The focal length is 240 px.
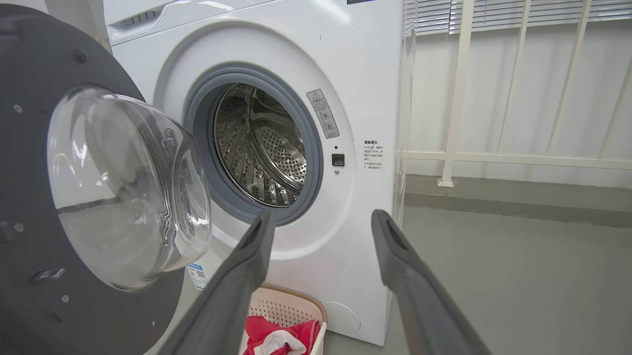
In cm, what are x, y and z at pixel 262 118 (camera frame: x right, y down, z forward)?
(-18.7, -28.1, 85.6)

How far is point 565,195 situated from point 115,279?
63.25 inches

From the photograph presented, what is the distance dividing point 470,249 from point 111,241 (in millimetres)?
1055

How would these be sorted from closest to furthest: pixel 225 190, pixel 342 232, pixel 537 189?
pixel 342 232 → pixel 225 190 → pixel 537 189

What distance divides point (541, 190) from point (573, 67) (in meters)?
0.551

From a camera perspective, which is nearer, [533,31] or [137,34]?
[137,34]

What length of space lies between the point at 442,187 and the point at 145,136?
1301mm

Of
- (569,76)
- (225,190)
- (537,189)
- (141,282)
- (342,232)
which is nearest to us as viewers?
(141,282)

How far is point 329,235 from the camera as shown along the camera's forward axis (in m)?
0.492

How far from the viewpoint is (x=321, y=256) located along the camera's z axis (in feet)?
1.686

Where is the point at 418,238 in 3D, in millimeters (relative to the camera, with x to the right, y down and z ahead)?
(425, 169, 993)

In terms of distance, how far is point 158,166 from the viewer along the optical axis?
32.1 cm

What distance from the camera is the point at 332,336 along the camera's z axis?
61.8 cm

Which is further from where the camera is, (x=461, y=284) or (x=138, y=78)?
(x=461, y=284)

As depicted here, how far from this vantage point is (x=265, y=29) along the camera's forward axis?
0.377m

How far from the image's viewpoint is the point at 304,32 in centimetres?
35.3

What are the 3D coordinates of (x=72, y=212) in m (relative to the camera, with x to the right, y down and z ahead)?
(-0.235, 0.015, 0.227)

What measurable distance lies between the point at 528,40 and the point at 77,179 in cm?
154.3

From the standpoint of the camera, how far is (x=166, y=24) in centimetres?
44.9

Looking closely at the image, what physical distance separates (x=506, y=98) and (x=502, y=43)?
243 mm

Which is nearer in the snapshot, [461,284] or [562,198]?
[461,284]

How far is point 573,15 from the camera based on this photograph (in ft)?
2.878

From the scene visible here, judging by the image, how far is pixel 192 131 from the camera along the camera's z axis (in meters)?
0.533
